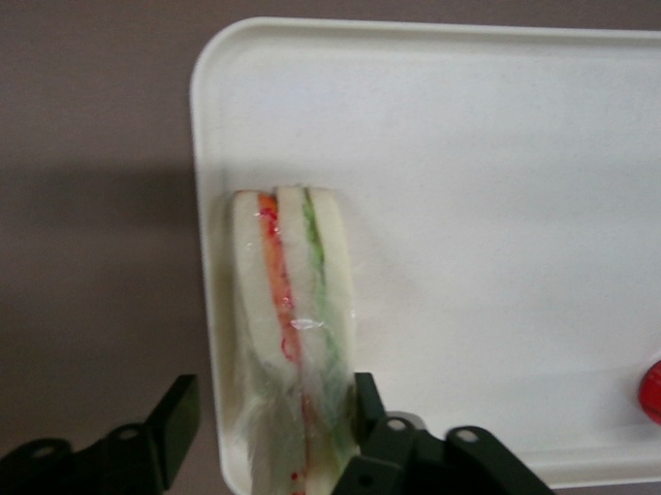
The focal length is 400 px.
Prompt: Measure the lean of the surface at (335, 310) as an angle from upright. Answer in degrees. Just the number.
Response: 46

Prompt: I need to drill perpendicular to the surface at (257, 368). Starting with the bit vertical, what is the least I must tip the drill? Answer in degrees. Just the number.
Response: 49

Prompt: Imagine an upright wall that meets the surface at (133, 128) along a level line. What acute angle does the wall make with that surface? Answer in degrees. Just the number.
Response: 90

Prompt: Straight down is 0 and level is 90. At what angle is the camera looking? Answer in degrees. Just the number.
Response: 15

